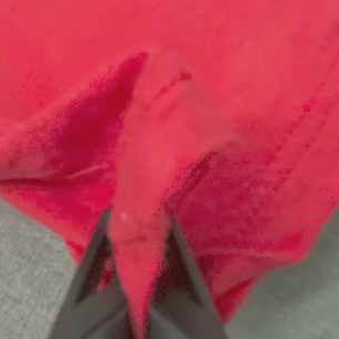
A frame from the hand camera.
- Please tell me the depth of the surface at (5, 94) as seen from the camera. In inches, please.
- Roughly 6.2 in from the viewpoint.
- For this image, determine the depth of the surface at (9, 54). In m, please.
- 0.164 m.
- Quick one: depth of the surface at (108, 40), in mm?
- Its depth is about 158 mm.
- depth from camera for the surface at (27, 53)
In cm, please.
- About 16.2 cm from the camera.
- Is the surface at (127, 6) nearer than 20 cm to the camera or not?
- yep
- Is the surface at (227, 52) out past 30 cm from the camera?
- nope
